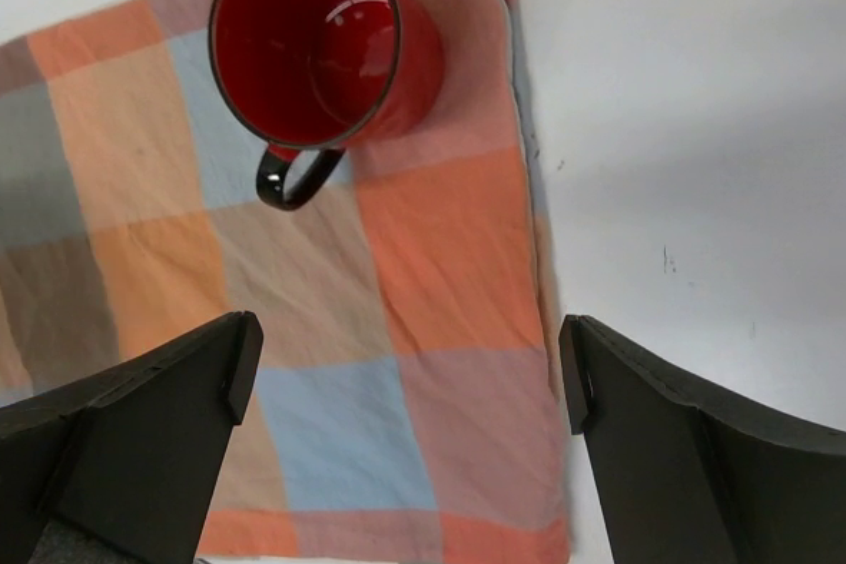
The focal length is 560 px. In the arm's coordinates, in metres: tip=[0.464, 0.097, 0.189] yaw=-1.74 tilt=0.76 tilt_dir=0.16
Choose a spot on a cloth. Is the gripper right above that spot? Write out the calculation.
Cloth: pixel (402, 437)
Where the gripper would land: (507, 245)
Offset right in the picture ≈ -0.062 m
Offset up in the picture ≈ -0.120 m
Picture right, in the arm's axes = (cos(yaw), sin(yaw)) = (cos(-1.74), sin(-1.74)) = (-0.168, -0.986)
Picture up, in the arm's axes = (-sin(yaw), cos(yaw)) = (0.986, -0.168)
Move = offset right × picture right + offset up × picture up = -0.062 × (-0.168, -0.986) + (-0.120) × (0.986, -0.168) = (-0.108, 0.081) m
Target = tip + move = (0.464, 0.097) + (-0.108, 0.081) = (0.356, 0.178) m
Length of the move = √((-0.108)² + 0.081²) = 0.135 m
Lined up (within 0.02 m)? 0.135 ≥ 0.02, so no
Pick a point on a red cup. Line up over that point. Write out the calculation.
Red cup: pixel (328, 59)
Where the gripper would land: (507, 245)
Offset right in the picture ≈ -0.100 m
Offset up in the picture ≈ 0.099 m
Picture right, in the arm's axes = (cos(yaw), sin(yaw)) = (cos(-1.74), sin(-1.74)) = (-0.168, -0.986)
Picture up, in the arm's axes = (-sin(yaw), cos(yaw)) = (0.986, -0.168)
Move = offset right × picture right + offset up × picture up = -0.100 × (-0.168, -0.986) + 0.099 × (0.986, -0.168) = (0.114, 0.082) m
Target = tip + move = (0.464, 0.097) + (0.114, 0.082) = (0.578, 0.179) m
Length of the move = √(0.114² + 0.082²) = 0.140 m
Lined up already (within 0.02 m)? 0.140 ≥ 0.02, so no
